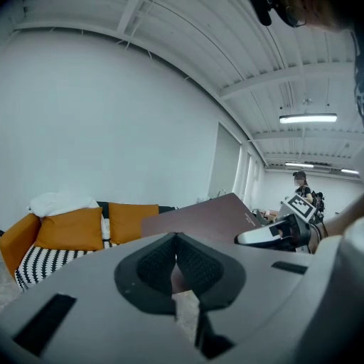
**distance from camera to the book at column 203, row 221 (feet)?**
Roughly 0.7 ft

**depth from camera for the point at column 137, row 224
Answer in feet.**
Roughly 3.1 ft

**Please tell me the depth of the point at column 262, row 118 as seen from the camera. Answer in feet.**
Roughly 7.3 ft

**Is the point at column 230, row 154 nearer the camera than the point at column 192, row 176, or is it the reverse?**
The point at column 192, row 176

